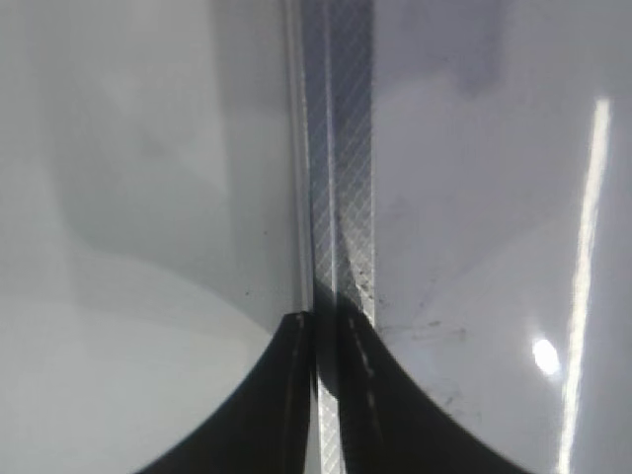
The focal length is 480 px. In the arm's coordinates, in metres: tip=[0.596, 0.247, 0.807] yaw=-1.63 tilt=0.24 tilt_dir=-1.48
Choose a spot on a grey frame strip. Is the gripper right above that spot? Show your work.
Grey frame strip: pixel (341, 148)
Going straight down, the gripper lands at: (325, 348)
Error right in the picture ≈ 0.003 m
Error up in the picture ≈ 0.050 m
Picture right, in the arm's axes = (cos(yaw), sin(yaw)) = (cos(-1.63), sin(-1.63)) = (-0.059, -0.998)
Picture up, in the arm's axes = (-sin(yaw), cos(yaw)) = (0.998, -0.059)
Move = error right × picture right + error up × picture up = 0.003 × (-0.059, -0.998) + 0.050 × (0.998, -0.059) = (0.050, -0.006) m
Goal = tip + move = (0.596, 0.247) + (0.050, -0.006) = (0.646, 0.241) m
Distance to move = √(0.050² + (-0.006)²) = 0.050 m
Lined up (within 0.02 m)? 0.050 ≥ 0.02, so no
